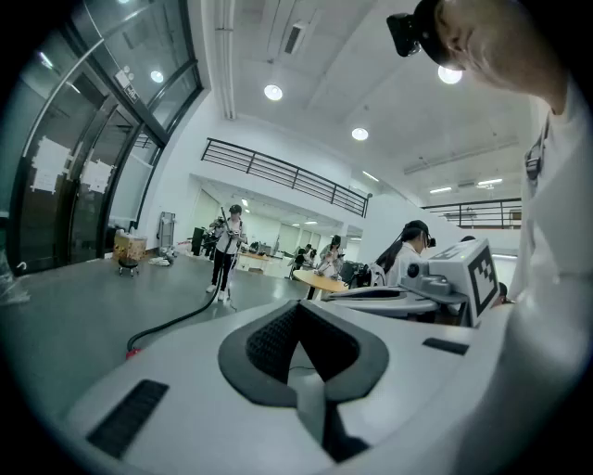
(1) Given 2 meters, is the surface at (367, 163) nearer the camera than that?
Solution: No.
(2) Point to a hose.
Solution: (177, 320)
